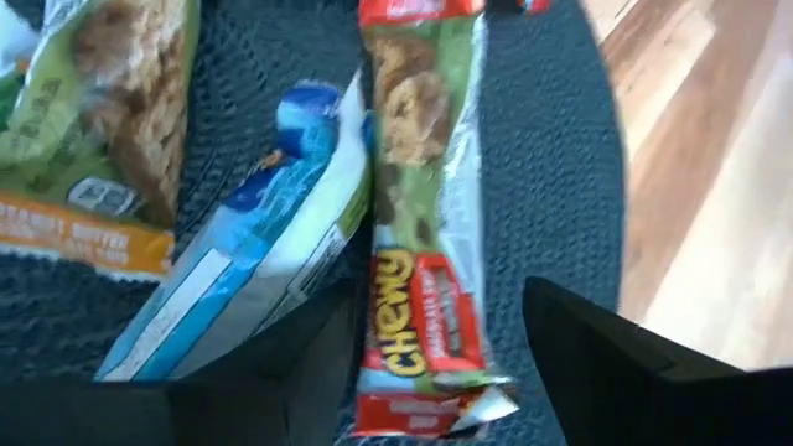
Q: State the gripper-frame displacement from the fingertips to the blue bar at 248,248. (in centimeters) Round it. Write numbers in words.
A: left four centimetres, up two centimetres and back one centimetre
